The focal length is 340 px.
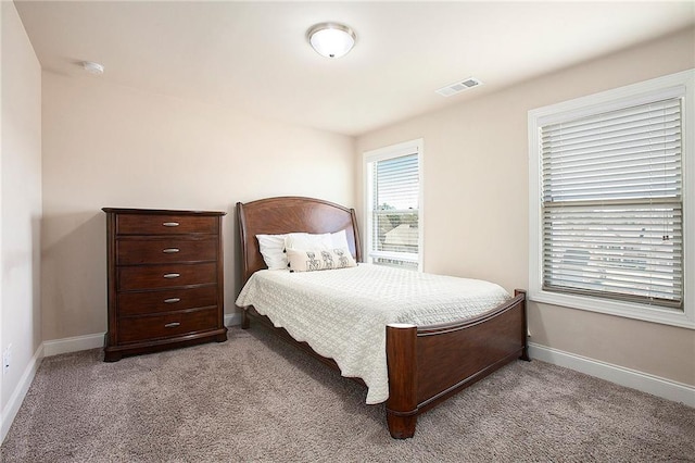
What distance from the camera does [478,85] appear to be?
9.74ft

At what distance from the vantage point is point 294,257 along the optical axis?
3498mm

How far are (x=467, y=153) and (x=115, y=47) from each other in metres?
3.05

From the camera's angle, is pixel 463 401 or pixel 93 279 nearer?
pixel 463 401

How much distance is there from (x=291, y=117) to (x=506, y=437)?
355cm

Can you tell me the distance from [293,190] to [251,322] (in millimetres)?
1631

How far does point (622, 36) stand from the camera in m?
2.20

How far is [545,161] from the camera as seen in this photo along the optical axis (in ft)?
9.28

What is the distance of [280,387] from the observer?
2.29 meters

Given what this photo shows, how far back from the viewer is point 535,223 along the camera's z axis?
9.27ft

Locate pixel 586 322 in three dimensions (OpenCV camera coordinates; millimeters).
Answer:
(1816, 688, 2559)

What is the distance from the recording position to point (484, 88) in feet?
9.97

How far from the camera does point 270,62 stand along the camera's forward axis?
260 cm

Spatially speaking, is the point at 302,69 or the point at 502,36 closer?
the point at 502,36

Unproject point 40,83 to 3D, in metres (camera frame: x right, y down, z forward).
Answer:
(-2.48, -1.20, 2.73)

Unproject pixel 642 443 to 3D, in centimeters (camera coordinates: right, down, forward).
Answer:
(150, 108, 172)

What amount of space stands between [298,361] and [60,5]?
2.79 m

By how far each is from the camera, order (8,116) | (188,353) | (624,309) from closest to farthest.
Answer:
1. (8,116)
2. (624,309)
3. (188,353)

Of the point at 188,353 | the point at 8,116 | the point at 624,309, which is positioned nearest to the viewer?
the point at 8,116

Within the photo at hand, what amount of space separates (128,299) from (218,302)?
0.72m

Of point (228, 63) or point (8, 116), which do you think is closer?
point (8, 116)

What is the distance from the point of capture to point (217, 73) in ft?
9.20

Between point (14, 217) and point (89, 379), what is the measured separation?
118cm
